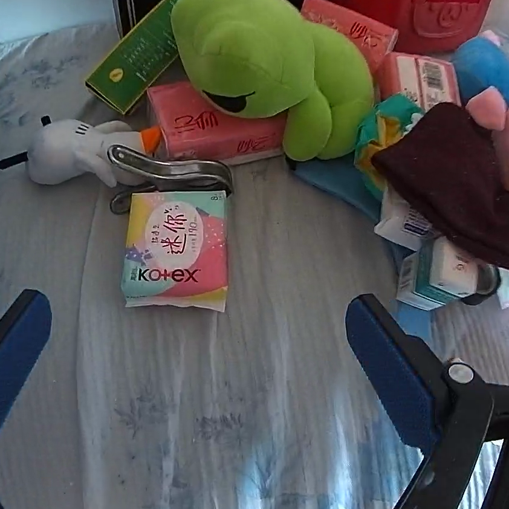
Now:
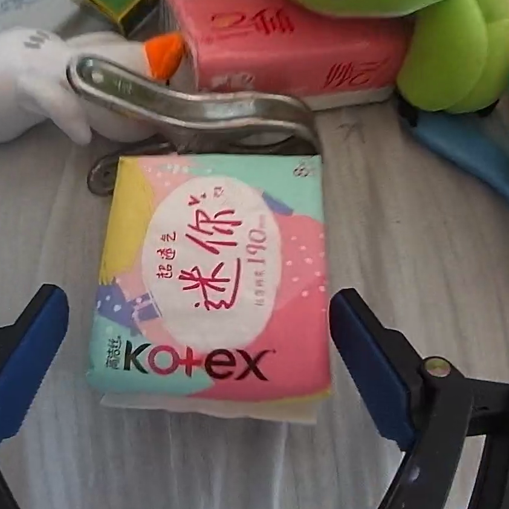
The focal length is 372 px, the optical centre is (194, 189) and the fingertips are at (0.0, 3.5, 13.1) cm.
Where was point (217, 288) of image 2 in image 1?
[176, 245]
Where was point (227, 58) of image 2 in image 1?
[183, 143]
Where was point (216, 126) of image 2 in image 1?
[176, 178]
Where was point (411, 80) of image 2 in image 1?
[289, 144]
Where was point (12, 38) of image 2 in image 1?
[68, 127]
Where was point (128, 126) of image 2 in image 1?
[134, 177]
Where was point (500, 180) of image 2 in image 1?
[350, 198]
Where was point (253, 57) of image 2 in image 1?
[196, 142]
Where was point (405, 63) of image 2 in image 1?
[284, 135]
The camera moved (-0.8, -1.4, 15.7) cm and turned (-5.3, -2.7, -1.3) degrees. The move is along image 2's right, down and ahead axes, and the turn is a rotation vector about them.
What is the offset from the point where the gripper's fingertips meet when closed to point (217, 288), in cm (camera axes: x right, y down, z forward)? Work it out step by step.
Match in image 1: (176, 245)
Lens distortion: small
With the camera's turn undone = (176, 245) rotated by (5.3, 2.7, 1.3) degrees = (193, 210)
Parallax in y = 210 - 288 = -78 px
Pixels from centre = 210 - 189 = 21 px
Depth = (focal length * move down - pixels from centre * move ahead) / parallax = (372 * (-1.4) - 21 * 15.7) / (-78) = (-520.8 - 329.7) / (-78) = -850.5 / (-78) = 10.9 cm
Right of the camera = (x - centre x) * depth / focal length = (217 - 194) * 10.9 / 372 = 0.7 cm
Down from the camera = (y - centre y) * depth / focal length = (288 - 189) * 10.9 / 372 = 2.9 cm
Offset = (right, down, depth) - fingertips = (0.7, 2.9, 10.9) - (0.0, 3.5, 13.1) = (0.7, -0.6, -2.2) cm
Between the fingers? maybe
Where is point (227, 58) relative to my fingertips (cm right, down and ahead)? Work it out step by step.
Match in image 1: (183, 143)
Lens distortion: small
With the camera's turn undone = (183, 143) rotated by (5.3, 2.7, 1.3) degrees = (202, 108)
Parallax in y = 108 - 58 = 50 px
Pixels from centre = 108 - 189 = -81 px
Depth = (focal length * move down - pixels from centre * move ahead) / parallax = (372 * (-1.4) - (-81) * 15.7) / 50 = (-520.8 - (-1271.7)) / 50 = 750.9 / 50 = 15.0 cm
Right of the camera: about 1.4 cm
Down from the camera: about -5.6 cm
Offset = (right, down, depth) - fingertips = (1.4, -5.6, 15.0) - (0.0, 3.5, 13.1) = (1.4, -9.1, 1.9) cm
Between the fingers? no
